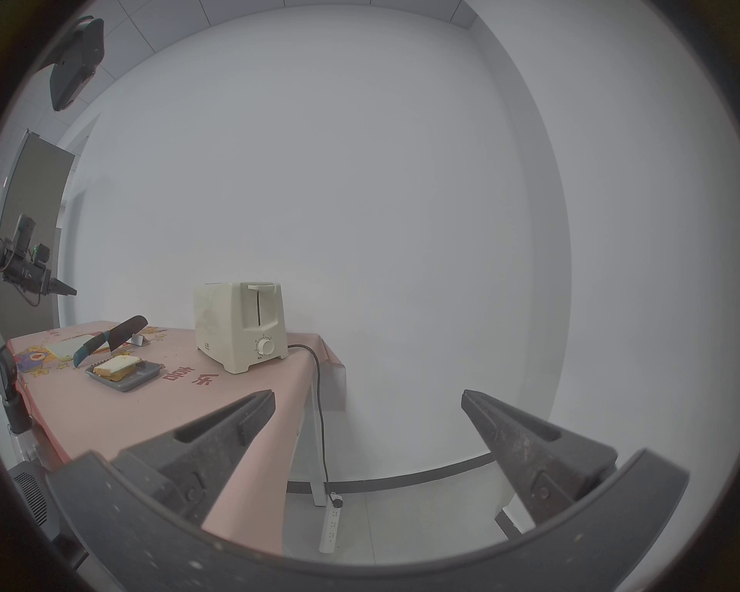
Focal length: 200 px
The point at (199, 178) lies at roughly 21.6 inches from the camera.
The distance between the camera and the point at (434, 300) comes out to 26.8 inches.
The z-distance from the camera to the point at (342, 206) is 24.5 inches.
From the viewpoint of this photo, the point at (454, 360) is 27.7 inches away.
